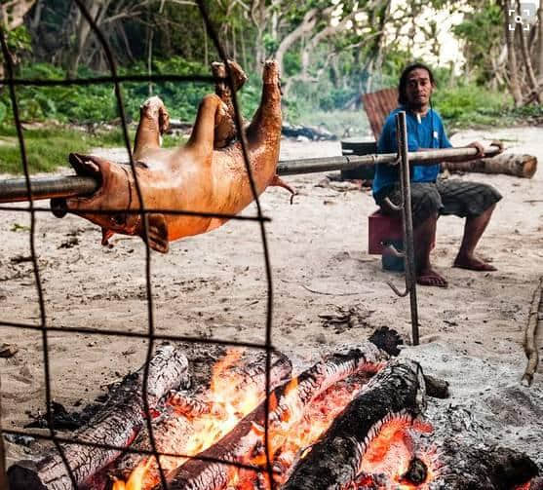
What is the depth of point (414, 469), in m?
2.514
